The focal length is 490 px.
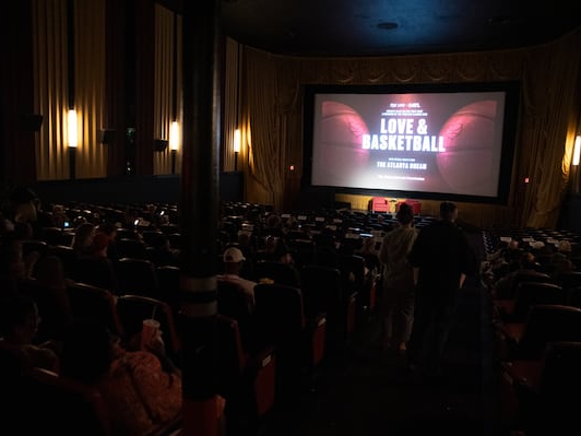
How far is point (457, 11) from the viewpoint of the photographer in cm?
1185

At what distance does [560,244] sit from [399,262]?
13.9 ft

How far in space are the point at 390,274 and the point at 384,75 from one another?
1379 centimetres

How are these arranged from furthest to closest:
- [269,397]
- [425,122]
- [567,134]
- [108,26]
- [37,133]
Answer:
[425,122], [567,134], [108,26], [37,133], [269,397]

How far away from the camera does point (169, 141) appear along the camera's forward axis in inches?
539

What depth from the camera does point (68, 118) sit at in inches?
408

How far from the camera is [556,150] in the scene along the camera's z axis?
14182 millimetres

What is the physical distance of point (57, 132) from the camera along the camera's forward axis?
10149mm

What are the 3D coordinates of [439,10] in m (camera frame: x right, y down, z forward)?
(3.56, -4.96, 11.82)

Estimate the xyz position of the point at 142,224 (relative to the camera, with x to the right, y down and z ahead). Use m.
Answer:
(-2.28, 0.10, 7.50)

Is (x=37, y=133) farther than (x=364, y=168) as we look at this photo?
No

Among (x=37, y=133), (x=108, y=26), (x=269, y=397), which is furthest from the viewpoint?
(x=108, y=26)

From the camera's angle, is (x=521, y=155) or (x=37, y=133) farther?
(x=521, y=155)

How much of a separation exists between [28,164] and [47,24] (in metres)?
2.86

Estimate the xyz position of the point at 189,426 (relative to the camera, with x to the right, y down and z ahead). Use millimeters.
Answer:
(-412, 850, 1993)

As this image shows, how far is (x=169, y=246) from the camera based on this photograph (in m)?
5.80

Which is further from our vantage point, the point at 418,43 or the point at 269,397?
the point at 418,43

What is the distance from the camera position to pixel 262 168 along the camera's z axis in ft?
57.9

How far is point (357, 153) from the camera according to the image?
17234 mm

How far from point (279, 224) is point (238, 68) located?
1080 centimetres

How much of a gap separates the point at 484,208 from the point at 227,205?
8829 mm

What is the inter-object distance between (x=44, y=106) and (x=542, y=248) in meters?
9.39

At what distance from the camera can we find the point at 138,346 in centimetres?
266
